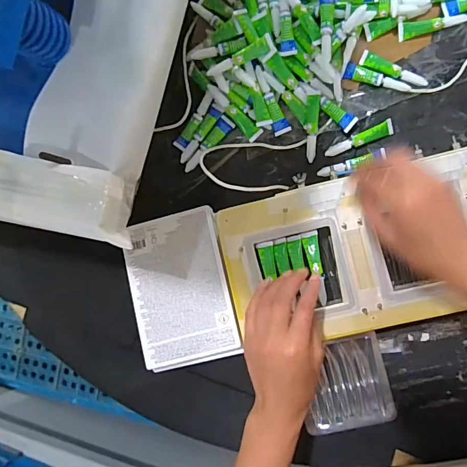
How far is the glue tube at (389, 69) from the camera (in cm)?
46.6
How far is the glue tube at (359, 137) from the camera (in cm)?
47.1
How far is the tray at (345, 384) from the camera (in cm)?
46.1
